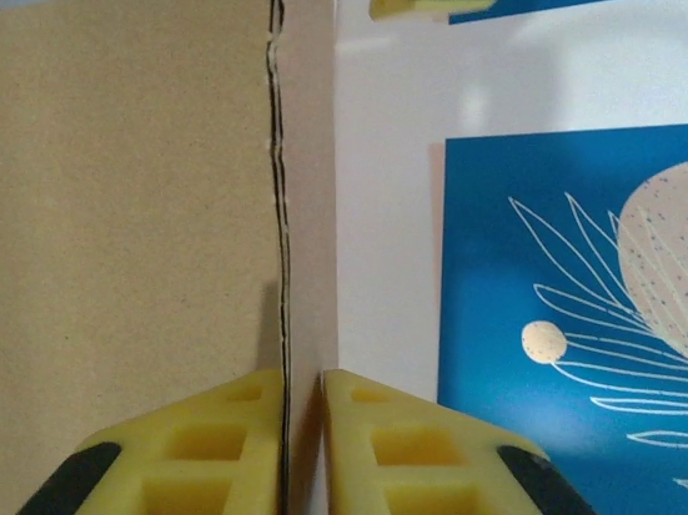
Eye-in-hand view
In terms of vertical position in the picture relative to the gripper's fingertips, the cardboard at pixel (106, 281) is further up.
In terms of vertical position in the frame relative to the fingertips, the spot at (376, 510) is further down.
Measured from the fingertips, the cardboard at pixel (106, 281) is 5.3 cm away.
